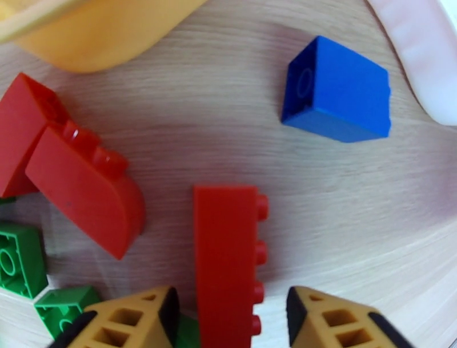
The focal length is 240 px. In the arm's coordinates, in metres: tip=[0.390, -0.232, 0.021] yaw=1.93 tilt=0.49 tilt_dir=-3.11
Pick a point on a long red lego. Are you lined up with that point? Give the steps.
Long red lego: pixel (226, 263)
Where the gripper would land: (236, 297)
Error right in the image ≈ -0.007 m
Error up in the image ≈ 0.023 m
Image right, in the arm's axes = (cos(yaw), sin(yaw)) = (cos(1.93), sin(1.93)) = (-0.352, 0.936)
Image up, in the arm's axes = (-sin(yaw), cos(yaw)) = (-0.936, -0.352)
Move = error right × image right + error up × image up = -0.007 × (-0.352, 0.936) + 0.023 × (-0.936, -0.352) = (-0.019, -0.015) m
Target = tip + move = (0.390, -0.232) + (-0.019, -0.015) = (0.371, -0.247) m
Distance to move = √((-0.019)² + (-0.015)²) = 0.024 m
Lined up (within 0.02 m)? 0.024 ≥ 0.02, so no
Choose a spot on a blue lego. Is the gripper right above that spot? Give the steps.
Blue lego: pixel (337, 89)
Where the gripper would land: (236, 297)
Error right in the image ≈ 0.032 m
Error up in the image ≈ 0.081 m
Image right, in the arm's axes = (cos(yaw), sin(yaw)) = (cos(1.93), sin(1.93)) = (-0.352, 0.936)
Image up, in the arm's axes = (-sin(yaw), cos(yaw)) = (-0.936, -0.352)
Move = error right × image right + error up × image up = 0.032 × (-0.352, 0.936) + 0.081 × (-0.936, -0.352) = (-0.087, 0.001) m
Target = tip + move = (0.390, -0.232) + (-0.087, 0.001) = (0.303, -0.231) m
Distance to move = √((-0.087)² + 0.001²) = 0.087 m
Lined up (within 0.02 m)? 0.087 ≥ 0.02, so no
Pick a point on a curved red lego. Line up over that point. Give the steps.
Curved red lego: pixel (85, 192)
Where the gripper would land: (236, 297)
Error right in the image ≈ -0.051 m
Error up in the image ≈ 0.045 m
Image right, in the arm's axes = (cos(yaw), sin(yaw)) = (cos(1.93), sin(1.93)) = (-0.352, 0.936)
Image up, in the arm's axes = (-sin(yaw), cos(yaw)) = (-0.936, -0.352)
Move = error right × image right + error up × image up = -0.051 × (-0.352, 0.936) + 0.045 × (-0.936, -0.352) = (-0.024, -0.064) m
Target = tip + move = (0.390, -0.232) + (-0.024, -0.064) = (0.366, -0.296) m
Distance to move = √((-0.024)² + (-0.064)²) = 0.068 m
Lined up before moving (within 0.02 m)? 0.068 ≥ 0.02, so no
